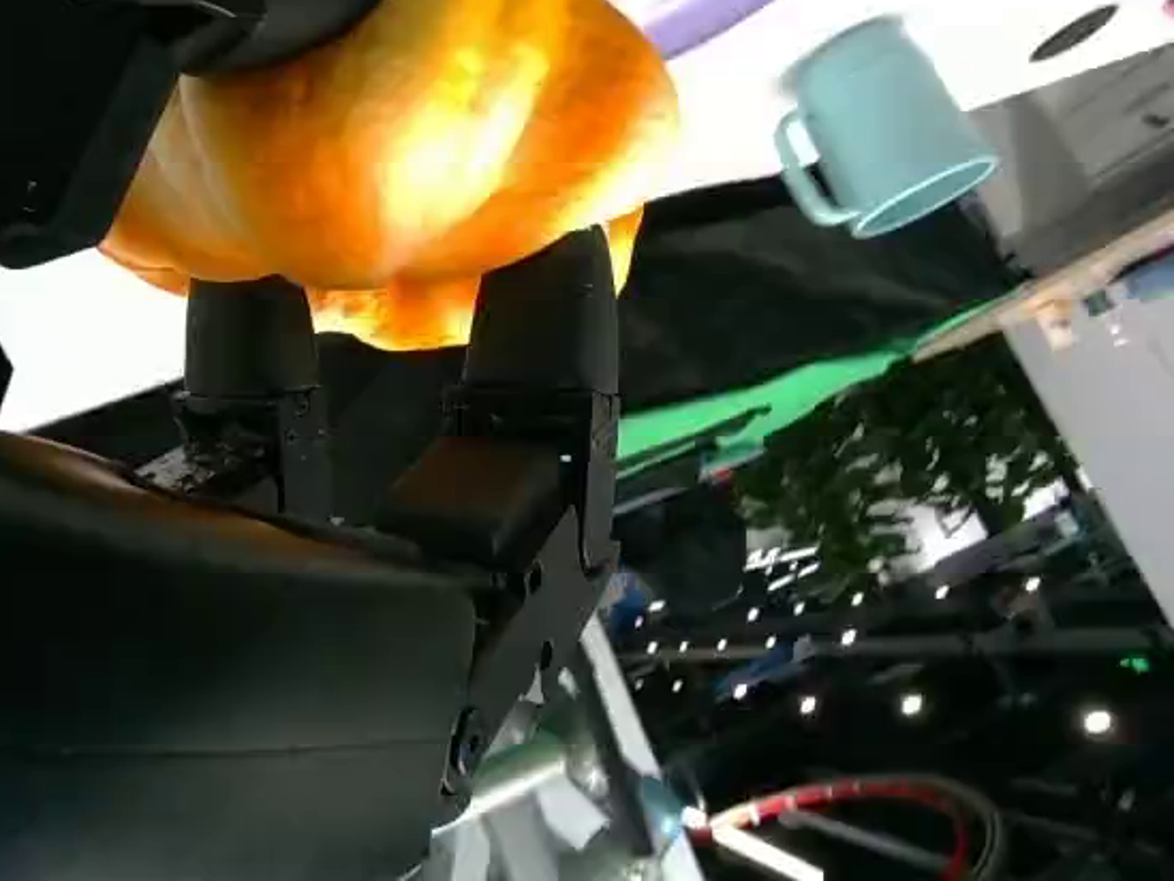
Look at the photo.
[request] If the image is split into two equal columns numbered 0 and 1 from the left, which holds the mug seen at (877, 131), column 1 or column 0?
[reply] column 1
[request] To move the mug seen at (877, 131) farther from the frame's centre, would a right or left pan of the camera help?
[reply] left
